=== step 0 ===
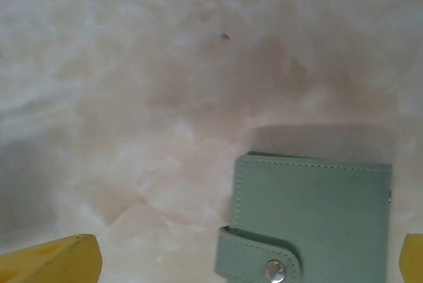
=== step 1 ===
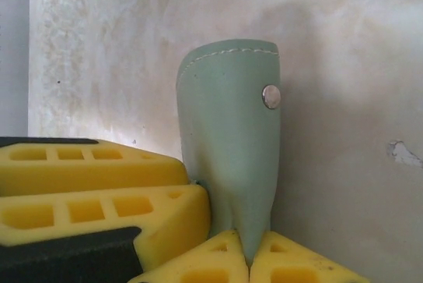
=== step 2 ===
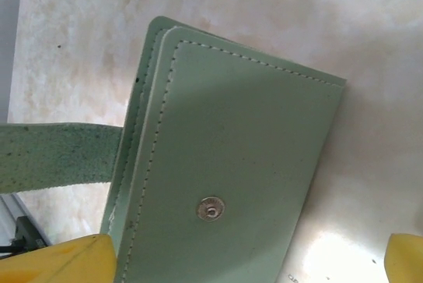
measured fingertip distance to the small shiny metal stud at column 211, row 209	1.8 centimetres
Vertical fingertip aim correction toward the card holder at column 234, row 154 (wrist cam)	up
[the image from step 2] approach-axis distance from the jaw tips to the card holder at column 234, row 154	1.7 centimetres
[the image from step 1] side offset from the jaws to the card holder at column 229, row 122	0.6 centimetres to the left
